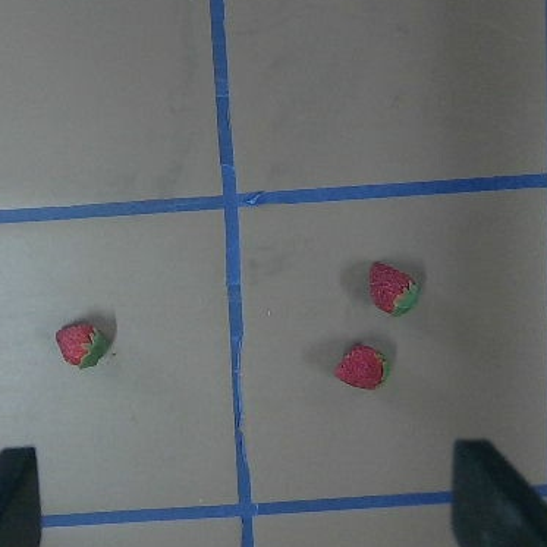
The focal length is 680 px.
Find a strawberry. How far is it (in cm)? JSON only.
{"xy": [395, 292], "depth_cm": 47.3}
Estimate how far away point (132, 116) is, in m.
0.49
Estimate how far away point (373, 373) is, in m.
0.48
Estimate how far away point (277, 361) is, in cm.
51.0
